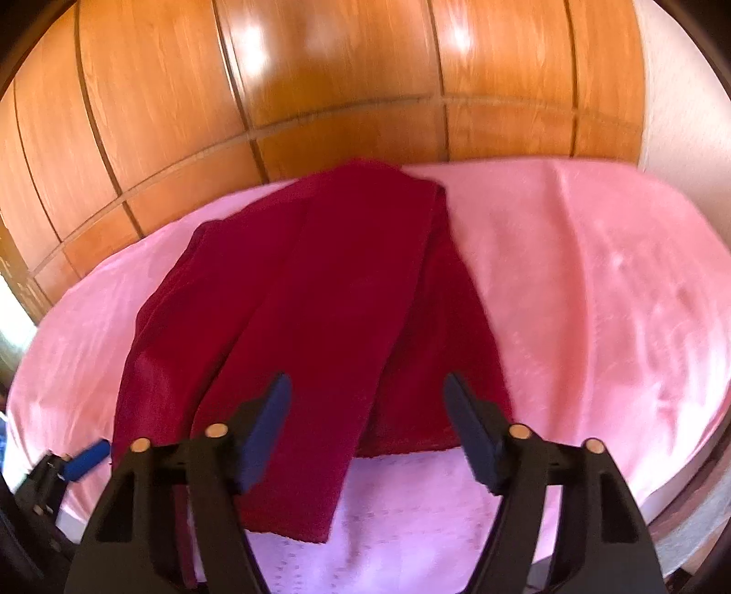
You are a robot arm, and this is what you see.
What's the camera's distance to point (204, 453)? (Unit: mm) A rough figure will do. Tell me briefly. -> 59 mm from the camera.
Find a long panel. Give the pixel, then the depth in mm. -> (329, 320), 203 mm
Judge whether point (518, 295) lies more than 100 mm away from the camera. -> Yep.
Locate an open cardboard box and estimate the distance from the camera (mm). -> I don't see the open cardboard box anywhere in the frame.
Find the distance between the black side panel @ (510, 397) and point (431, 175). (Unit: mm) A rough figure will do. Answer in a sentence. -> I can't spot any black side panel.
